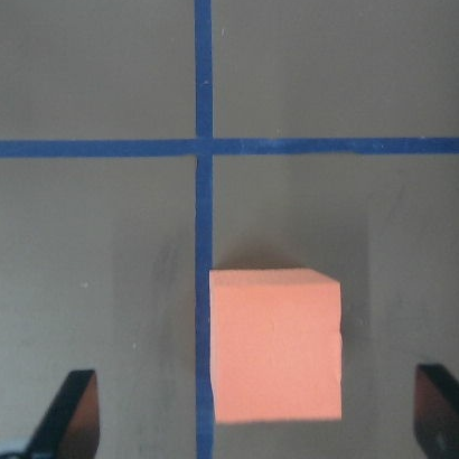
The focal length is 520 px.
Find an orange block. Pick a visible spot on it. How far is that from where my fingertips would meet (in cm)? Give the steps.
Where the fingertips would meet: at (252, 379), depth ≈ 16.0 cm
Orange block: at (274, 318), depth ≈ 23.9 cm
Ahead = object depth - fingertip depth = 23.9 - 16.0 = 7.9 cm
Right of the fingertips ≈ 1.6 cm
Down from the fingertips ≈ 0.0 cm
Straight-line distance = sqrt(ahead^2 + right^2 + down^2) = sqrt(7.9^2 + 1.6^2 + 0.0^2) = 8.1 cm
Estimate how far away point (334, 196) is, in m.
0.304
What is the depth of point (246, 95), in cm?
30.3
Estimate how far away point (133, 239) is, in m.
0.300
